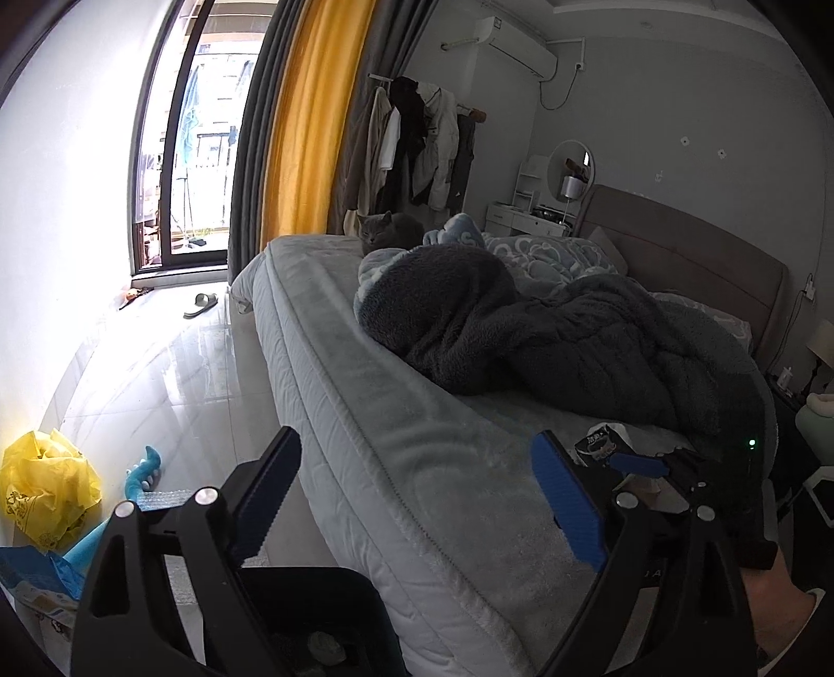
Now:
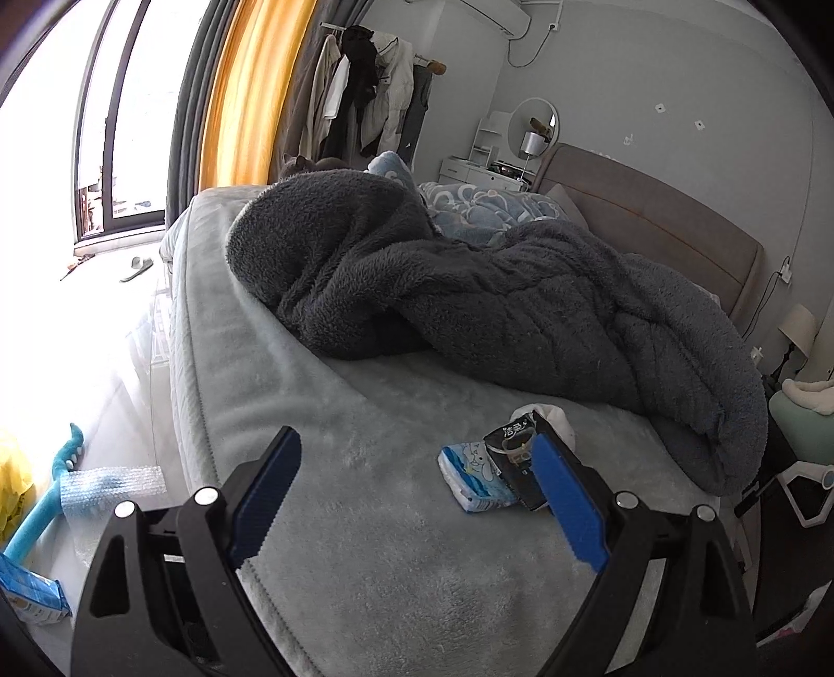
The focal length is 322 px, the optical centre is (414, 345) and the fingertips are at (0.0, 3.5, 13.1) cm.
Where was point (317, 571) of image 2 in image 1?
[485, 535]
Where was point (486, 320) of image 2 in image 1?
[566, 363]
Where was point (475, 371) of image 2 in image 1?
[557, 402]
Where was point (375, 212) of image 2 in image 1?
[482, 280]
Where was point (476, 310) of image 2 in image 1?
[559, 356]
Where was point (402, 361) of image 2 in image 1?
[505, 396]
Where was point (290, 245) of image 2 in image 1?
[424, 306]
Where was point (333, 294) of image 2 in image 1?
[466, 346]
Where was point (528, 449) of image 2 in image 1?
[605, 450]
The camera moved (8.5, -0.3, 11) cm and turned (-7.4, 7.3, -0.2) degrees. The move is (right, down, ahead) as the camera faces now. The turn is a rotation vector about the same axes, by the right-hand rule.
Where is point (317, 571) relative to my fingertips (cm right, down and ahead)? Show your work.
In image 1: (485, 535)
Lens distortion: too large to triangulate
Depth by eye ≈ 14.8 cm
Right of the camera ≈ -5.7 cm
Down from the camera ≈ 13.3 cm
Offset = (right, down, depth) − fingertips = (-5.7, 13.3, 14.8) − (0.0, 3.5, 13.1) = (-5.7, 9.8, 1.7) cm
Is that point where the fingertips would close? no
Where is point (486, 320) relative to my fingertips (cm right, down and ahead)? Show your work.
In image 1: (566, 363)
Lens distortion: too large to triangulate
Depth by eye ≈ 32.1 cm
Right of the camera = (x − centre x) × depth ÷ focal length = (486 − 414) × 32.1 ÷ 322 = 7.2 cm
Down from the camera = (y − centre y) × depth ÷ focal length = (320 − 345) × 32.1 ÷ 322 = -2.5 cm
Offset = (right, down, depth) − fingertips = (7.2, -2.5, 32.1) − (0.0, 3.5, 13.1) = (7.2, -6.0, 19.0) cm
Is that point where the fingertips would close? no
